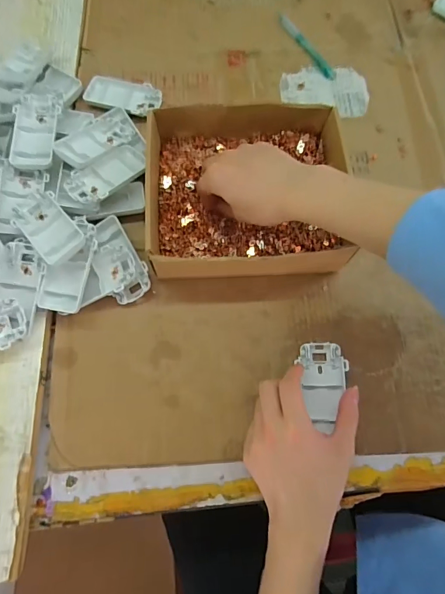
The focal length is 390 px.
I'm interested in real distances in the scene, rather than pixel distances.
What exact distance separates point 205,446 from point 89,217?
272mm

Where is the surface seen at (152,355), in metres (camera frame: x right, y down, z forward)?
(-0.074, 0.061, 0.409)

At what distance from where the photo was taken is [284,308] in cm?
42.8

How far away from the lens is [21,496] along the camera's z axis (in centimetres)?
35.2

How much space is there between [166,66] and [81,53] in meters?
0.116

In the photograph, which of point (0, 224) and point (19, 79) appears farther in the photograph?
point (19, 79)

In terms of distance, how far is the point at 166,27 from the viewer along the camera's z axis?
55.1 centimetres

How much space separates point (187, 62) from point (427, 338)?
46.7 cm

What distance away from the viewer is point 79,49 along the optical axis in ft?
1.729

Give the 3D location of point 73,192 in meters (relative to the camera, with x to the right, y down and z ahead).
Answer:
(-0.162, -0.113, 0.421)

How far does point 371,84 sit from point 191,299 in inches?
14.81

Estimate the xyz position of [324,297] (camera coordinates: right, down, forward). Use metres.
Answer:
(0.115, 0.001, 0.436)

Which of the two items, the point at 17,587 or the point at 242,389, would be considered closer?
the point at 242,389

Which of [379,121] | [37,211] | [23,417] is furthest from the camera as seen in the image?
[379,121]

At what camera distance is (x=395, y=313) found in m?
0.422

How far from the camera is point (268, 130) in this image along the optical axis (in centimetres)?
45.3

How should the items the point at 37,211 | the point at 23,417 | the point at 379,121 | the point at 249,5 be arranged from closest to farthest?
1. the point at 23,417
2. the point at 37,211
3. the point at 379,121
4. the point at 249,5

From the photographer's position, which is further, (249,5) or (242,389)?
(249,5)

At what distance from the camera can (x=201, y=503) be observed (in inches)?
14.77

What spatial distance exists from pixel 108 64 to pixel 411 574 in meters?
0.752

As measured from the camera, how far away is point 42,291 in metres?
0.396

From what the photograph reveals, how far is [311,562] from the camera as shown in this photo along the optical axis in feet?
1.064

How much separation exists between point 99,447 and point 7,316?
16.0 centimetres
